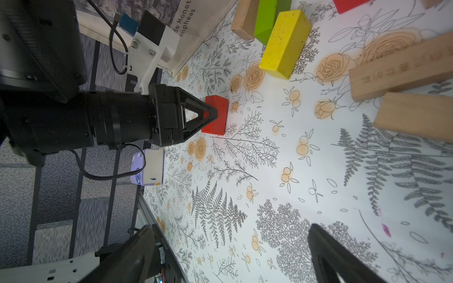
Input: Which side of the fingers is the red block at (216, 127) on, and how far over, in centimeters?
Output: 2.3 centimeters left.
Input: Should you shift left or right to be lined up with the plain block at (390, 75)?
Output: Right.
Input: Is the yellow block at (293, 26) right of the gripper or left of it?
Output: Right.
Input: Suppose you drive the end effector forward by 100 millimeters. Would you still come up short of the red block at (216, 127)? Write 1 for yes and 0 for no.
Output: 1
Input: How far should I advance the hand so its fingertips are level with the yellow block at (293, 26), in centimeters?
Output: About 13.9 centimeters.
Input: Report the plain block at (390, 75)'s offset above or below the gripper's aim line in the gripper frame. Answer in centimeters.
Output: 7.7 centimeters up.
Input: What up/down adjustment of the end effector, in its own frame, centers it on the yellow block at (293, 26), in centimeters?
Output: 11.6 centimeters up.
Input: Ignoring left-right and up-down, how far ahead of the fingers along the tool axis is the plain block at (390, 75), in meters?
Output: About 0.065 meters.
